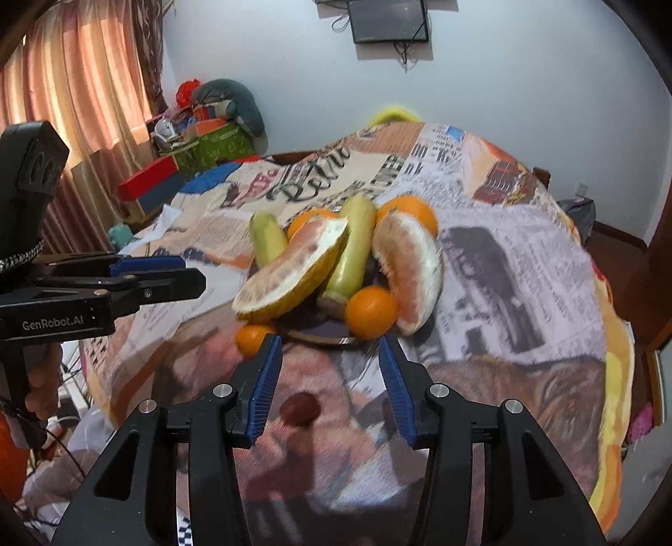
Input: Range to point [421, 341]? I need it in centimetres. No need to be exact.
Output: About 19 centimetres from the camera.
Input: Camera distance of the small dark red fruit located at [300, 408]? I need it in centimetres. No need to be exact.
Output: I'd estimate 15 centimetres.
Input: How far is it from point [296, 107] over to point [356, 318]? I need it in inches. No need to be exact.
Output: Looks like 65 inches.
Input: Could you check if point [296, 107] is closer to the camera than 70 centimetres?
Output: Nope.
